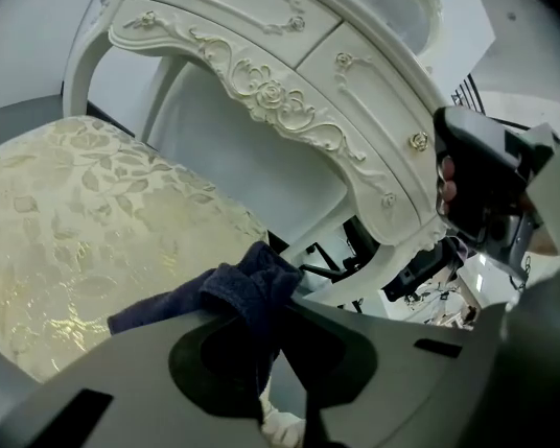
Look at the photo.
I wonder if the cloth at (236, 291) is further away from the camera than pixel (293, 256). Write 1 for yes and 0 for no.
0
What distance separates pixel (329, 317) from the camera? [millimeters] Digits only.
69
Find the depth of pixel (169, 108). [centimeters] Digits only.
50.5
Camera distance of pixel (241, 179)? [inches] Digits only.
27.3
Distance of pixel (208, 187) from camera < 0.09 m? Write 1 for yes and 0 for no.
0
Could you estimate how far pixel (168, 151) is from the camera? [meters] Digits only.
0.621
